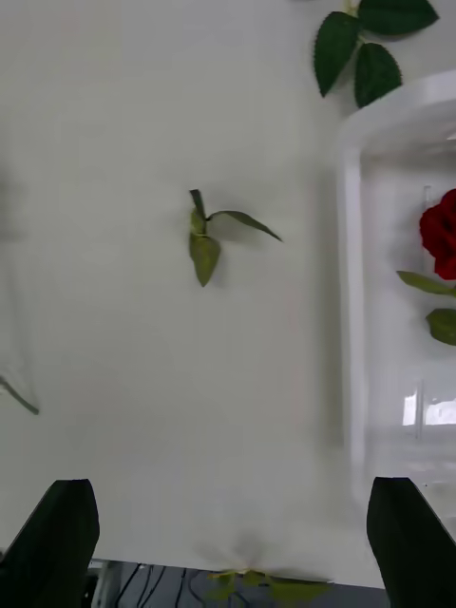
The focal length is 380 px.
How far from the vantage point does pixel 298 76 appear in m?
0.307

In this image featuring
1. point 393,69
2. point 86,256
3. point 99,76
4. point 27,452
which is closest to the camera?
point 393,69

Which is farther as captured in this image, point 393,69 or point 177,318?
point 177,318

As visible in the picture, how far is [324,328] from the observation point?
1.192 ft

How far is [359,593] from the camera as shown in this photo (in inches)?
17.61

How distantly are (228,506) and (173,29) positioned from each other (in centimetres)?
49.4

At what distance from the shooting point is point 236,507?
44.2 centimetres

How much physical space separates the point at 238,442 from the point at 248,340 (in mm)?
122

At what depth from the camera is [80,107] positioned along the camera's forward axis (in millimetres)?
342

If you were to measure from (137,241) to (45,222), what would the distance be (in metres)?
0.100

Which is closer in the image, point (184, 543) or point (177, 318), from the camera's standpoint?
point (177, 318)

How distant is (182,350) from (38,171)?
22.9cm

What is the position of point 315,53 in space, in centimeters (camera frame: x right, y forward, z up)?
(7.4, 29.6, 20.2)

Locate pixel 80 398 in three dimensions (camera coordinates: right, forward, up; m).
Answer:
(-0.166, 0.433, -0.109)

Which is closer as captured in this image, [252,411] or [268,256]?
[268,256]

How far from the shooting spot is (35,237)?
1.263 ft

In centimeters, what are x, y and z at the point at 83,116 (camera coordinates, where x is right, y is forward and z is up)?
(-13.0, 34.3, 17.5)

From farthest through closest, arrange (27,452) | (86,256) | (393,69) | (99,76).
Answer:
(27,452)
(86,256)
(99,76)
(393,69)

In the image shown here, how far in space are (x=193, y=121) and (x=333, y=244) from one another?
16.7 cm

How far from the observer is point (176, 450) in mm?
432

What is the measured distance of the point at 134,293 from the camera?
0.385 metres

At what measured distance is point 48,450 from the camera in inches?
18.25

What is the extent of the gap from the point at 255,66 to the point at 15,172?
0.821 ft
